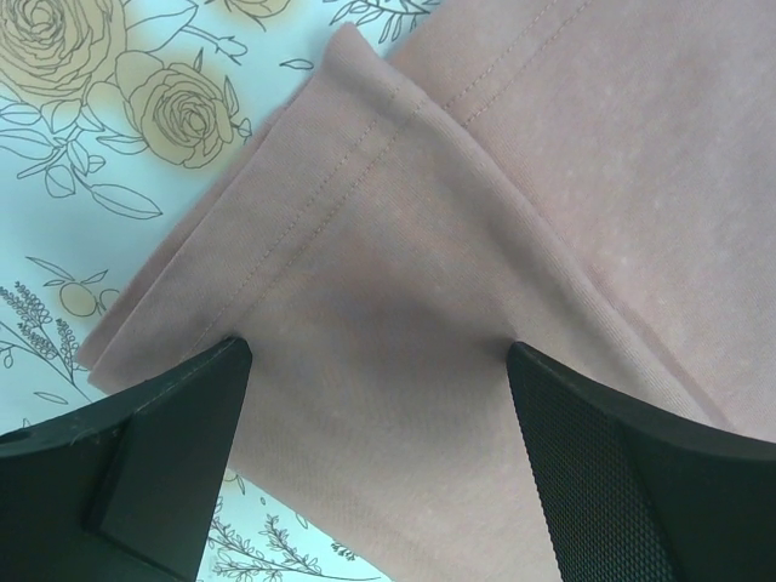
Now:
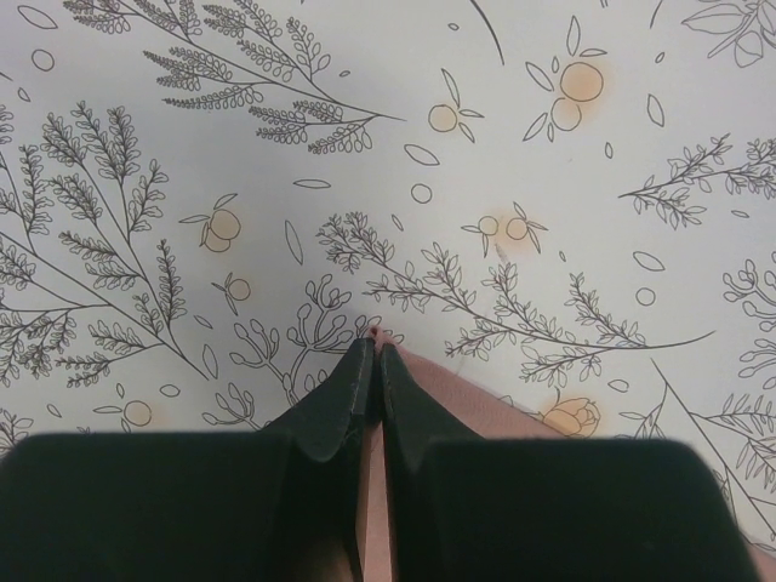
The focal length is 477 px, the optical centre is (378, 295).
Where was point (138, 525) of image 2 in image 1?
on the gripper
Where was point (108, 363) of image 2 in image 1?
out of view
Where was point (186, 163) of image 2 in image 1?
out of view
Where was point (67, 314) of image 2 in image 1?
out of view
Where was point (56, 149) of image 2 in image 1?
out of view
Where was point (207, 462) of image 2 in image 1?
on the gripper
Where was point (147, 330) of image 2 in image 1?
out of view
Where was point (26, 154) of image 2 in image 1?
out of view
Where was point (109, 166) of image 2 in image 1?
out of view
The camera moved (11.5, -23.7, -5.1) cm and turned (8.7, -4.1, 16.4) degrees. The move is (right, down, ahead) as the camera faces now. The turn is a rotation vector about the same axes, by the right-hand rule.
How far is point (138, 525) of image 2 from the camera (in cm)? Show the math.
In image 1: it moves with the camera, so can't triangulate
Estimated depth ~ 3.0 cm
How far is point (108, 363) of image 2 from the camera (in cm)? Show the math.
In image 1: out of view, so can't triangulate
Estimated depth ~ 15.3 cm
